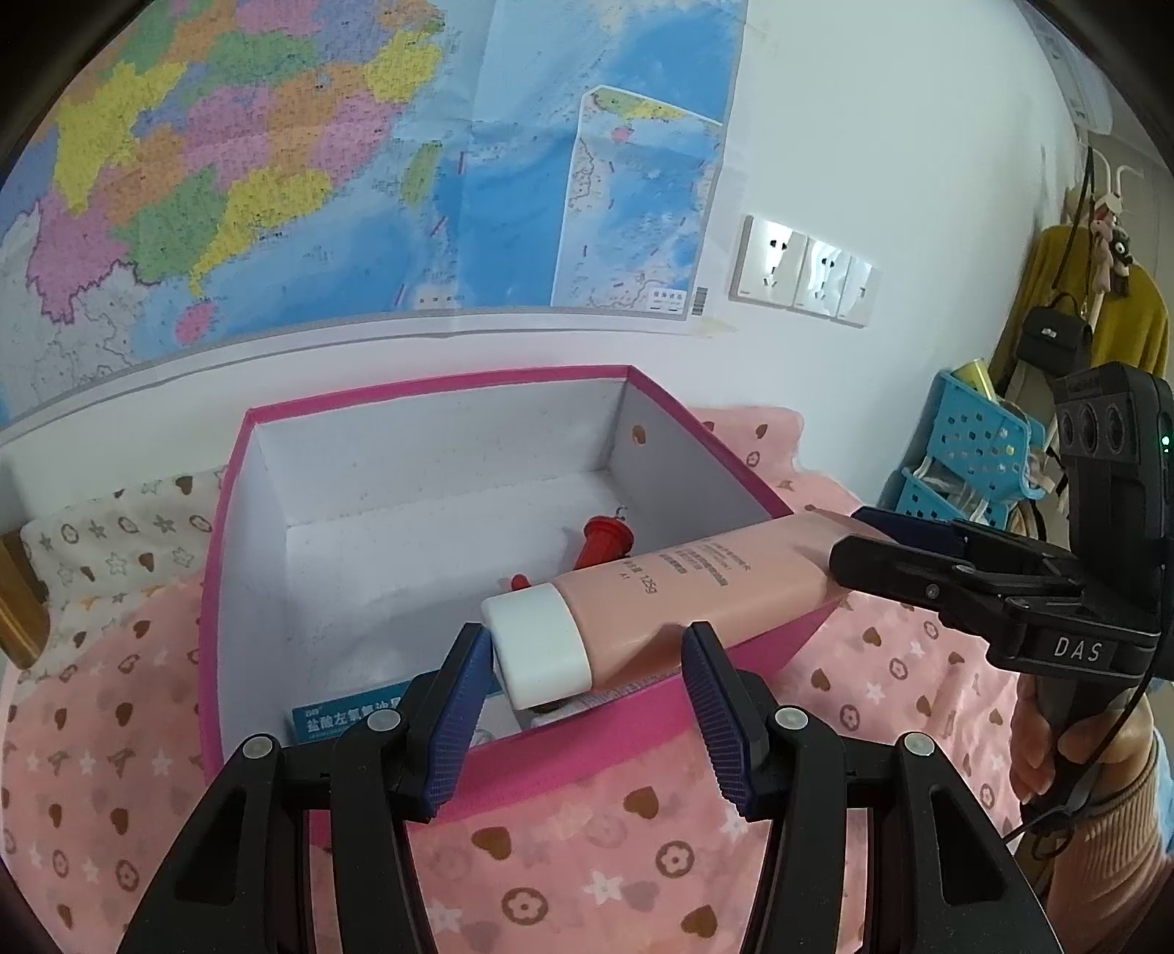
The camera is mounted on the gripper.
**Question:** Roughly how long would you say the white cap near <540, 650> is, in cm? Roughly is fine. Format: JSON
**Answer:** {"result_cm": 3}

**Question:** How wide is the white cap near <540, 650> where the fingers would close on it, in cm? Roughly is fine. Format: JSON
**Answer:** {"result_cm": 2}

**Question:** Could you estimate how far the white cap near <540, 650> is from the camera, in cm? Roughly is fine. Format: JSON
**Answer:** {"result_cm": 11}

